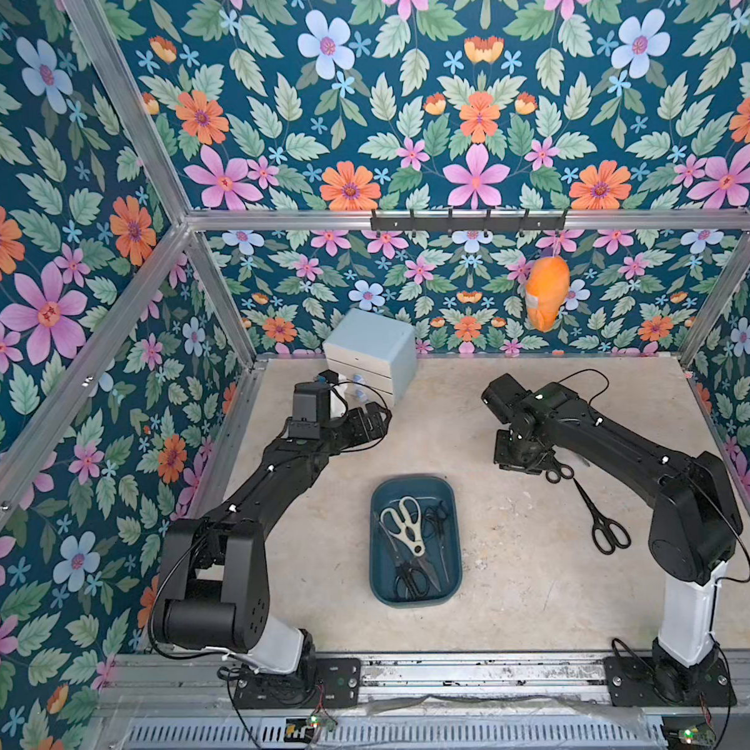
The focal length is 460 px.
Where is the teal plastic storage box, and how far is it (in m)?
(383, 490), 0.910 m
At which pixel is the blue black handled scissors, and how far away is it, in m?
(405, 583), 0.846 m
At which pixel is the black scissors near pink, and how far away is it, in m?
(439, 513), 0.934 m
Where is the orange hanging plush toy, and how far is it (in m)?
(547, 293), 0.988 m
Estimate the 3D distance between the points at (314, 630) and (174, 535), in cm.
45.4
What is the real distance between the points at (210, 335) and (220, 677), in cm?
73.7
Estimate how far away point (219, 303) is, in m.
1.10
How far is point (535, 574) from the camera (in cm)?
87.4
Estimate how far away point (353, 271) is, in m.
1.07
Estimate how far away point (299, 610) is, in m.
0.83
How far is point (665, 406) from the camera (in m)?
1.13
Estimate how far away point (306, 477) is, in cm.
63.8
